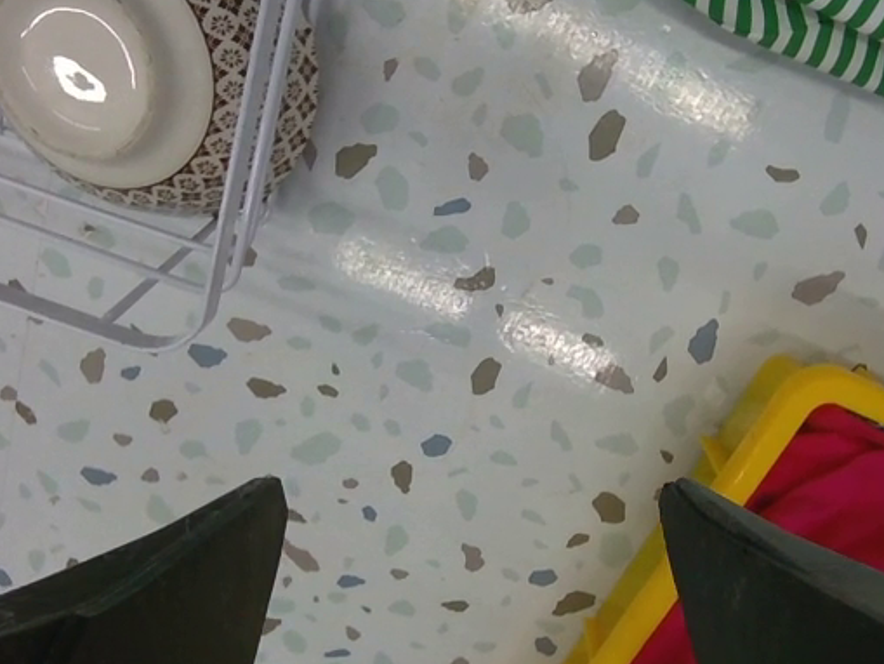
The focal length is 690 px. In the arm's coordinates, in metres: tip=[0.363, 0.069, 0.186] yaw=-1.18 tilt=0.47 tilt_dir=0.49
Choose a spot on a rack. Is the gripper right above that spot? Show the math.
Rack: at (221, 242)
Spot straight below the gripper: (492, 288)
Offset right in the picture: about -0.073 m
Offset up in the picture: about 0.042 m
Picture right, in the arm's axes = (cos(yaw), sin(yaw)) = (cos(-1.18), sin(-1.18)) = (0.381, -0.925)
Picture up, in the arm's axes = (-sin(yaw), cos(yaw)) = (0.925, 0.381)
Move = offset right * picture right + offset up * picture up = -0.073 * (0.381, -0.925) + 0.042 * (0.925, 0.381) = (0.011, 0.084) m
New position = tip + move = (0.363, 0.069) + (0.011, 0.084) = (0.374, 0.153) m
Distance to move = sqrt(0.011^2 + 0.084^2) = 0.085 m
Lined up (within 0.02 m)? 0.085 >= 0.02, so no
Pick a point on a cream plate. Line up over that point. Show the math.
Cream plate: at (98, 63)
Spot straight below the gripper: (492, 288)
Offset right in the picture: about -0.117 m
Offset up in the picture: about 0.089 m
Picture right, in the arm's axes = (cos(yaw), sin(yaw)) = (cos(-1.18), sin(-1.18)) = (0.381, -0.925)
Picture up, in the arm's axes = (-sin(yaw), cos(yaw)) = (0.925, 0.381)
Move = offset right * picture right + offset up * picture up = -0.117 * (0.381, -0.925) + 0.089 * (0.925, 0.381) = (0.038, 0.142) m
New position = tip + move = (0.363, 0.069) + (0.038, 0.142) = (0.401, 0.211) m
Distance to move = sqrt(0.038^2 + 0.142^2) = 0.147 m
Lined up already (within 0.02 m)? 0.147 >= 0.02, so no
